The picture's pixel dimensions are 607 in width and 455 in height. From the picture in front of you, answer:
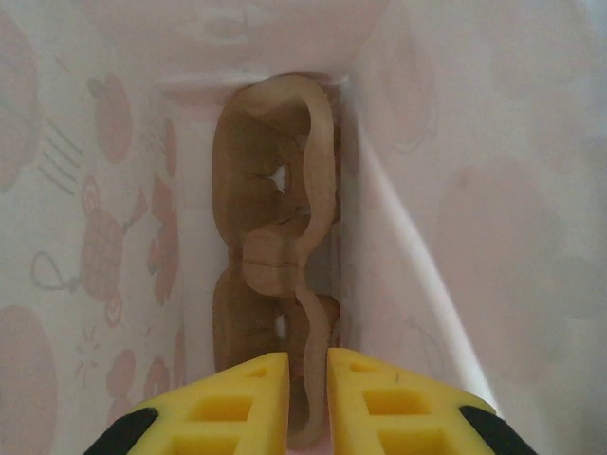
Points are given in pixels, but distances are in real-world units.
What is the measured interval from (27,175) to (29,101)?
2.3 centimetres

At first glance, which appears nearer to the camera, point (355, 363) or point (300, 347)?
point (355, 363)

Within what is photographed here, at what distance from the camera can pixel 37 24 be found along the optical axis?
116 mm

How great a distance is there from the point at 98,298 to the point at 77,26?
0.341 ft

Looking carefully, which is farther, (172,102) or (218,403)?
(172,102)

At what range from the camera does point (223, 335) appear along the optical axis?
24.1 cm

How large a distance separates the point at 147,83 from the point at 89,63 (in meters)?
0.06

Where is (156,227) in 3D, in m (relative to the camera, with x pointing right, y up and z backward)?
(-0.083, 0.001, -0.207)

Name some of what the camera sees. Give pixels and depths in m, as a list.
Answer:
- brown pulp cup carrier [276,199]: 0.264 m

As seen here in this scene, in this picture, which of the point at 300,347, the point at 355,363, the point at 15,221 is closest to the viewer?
the point at 355,363

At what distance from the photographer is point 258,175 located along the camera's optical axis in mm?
257

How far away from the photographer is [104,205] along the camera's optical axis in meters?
0.15

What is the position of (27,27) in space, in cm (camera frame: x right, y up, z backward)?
(-8.4, 6.1, -11.2)

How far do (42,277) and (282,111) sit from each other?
154 mm

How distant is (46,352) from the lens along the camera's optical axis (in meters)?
0.12

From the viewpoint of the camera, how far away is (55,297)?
12.1 cm

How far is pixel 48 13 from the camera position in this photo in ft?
0.40

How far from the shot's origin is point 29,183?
111 millimetres
